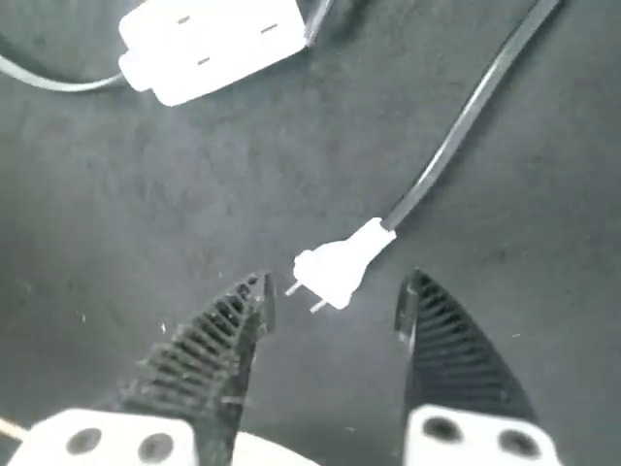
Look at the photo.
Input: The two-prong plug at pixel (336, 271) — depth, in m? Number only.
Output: 0.170
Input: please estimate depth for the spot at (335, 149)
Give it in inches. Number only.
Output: 6.1
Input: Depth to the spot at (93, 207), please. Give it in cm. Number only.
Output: 16.5
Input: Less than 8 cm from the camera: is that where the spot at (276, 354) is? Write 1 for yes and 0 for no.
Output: 0
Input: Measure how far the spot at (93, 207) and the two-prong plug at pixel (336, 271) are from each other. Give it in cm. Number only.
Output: 9.4
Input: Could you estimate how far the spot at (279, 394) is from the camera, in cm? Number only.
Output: 19.9
